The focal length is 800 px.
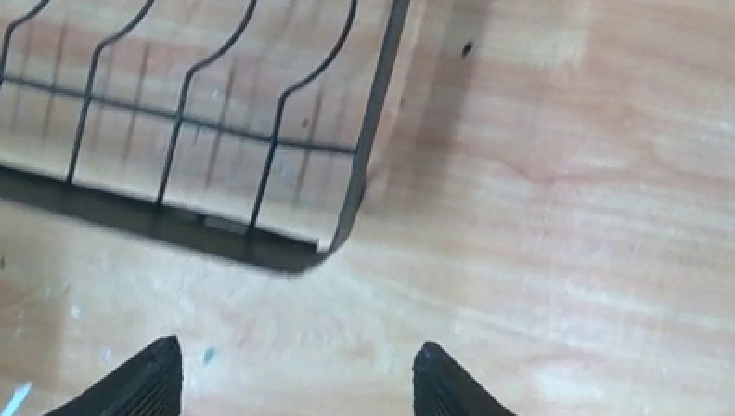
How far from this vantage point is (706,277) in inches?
11.37

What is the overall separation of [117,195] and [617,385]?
0.662 feet

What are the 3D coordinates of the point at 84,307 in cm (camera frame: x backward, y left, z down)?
(-32.0, 11.6, 4.1)

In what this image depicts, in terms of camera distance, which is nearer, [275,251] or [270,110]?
[275,251]

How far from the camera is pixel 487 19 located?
29.1 centimetres

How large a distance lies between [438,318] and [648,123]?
0.335 ft

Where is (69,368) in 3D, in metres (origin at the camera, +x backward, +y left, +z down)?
(-0.323, 0.124, 0.067)

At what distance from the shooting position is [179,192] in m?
0.31

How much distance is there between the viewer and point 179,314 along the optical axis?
31.5 centimetres

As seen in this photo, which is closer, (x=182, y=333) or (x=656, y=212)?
(x=656, y=212)

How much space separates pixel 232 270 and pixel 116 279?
0.05m

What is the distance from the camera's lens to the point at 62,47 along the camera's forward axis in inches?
12.25

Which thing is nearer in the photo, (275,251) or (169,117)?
(275,251)

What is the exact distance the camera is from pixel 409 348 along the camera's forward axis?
0.999 ft

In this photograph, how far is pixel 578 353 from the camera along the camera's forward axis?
11.68 inches

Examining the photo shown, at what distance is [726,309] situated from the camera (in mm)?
289

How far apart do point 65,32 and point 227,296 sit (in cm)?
12.1

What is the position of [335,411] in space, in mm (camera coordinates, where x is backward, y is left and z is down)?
(-310, 13, 80)

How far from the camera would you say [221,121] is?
0.31m

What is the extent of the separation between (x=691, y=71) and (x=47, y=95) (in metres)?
0.24

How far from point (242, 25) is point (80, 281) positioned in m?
0.12
